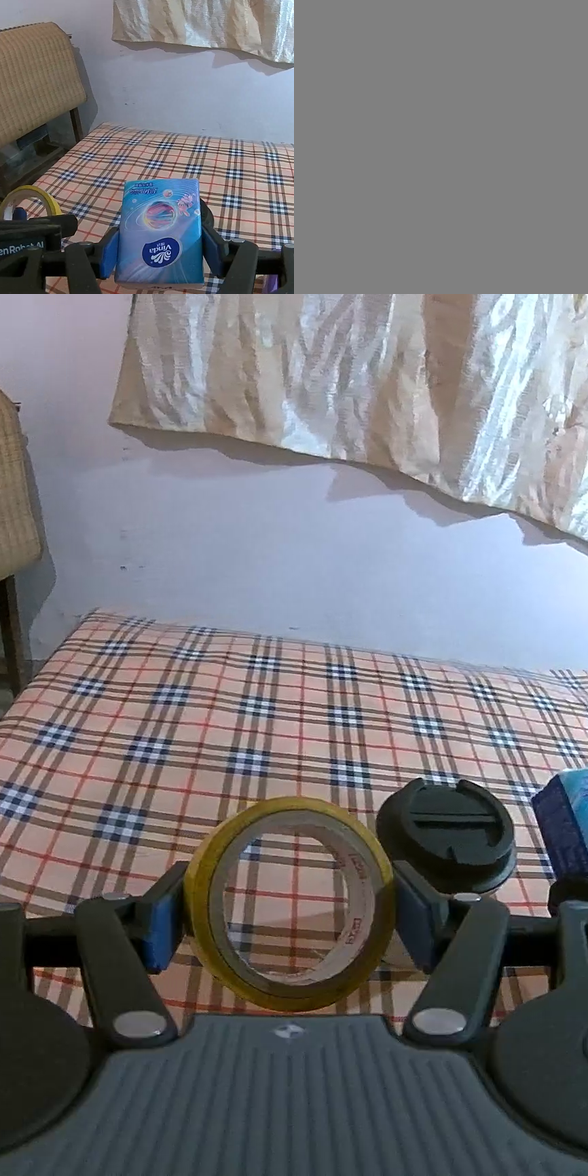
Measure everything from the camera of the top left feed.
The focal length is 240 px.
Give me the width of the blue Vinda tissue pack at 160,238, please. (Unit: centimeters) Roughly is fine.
Probably around 4 centimeters.
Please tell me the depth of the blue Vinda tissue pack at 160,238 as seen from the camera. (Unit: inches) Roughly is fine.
It's 5 inches away.
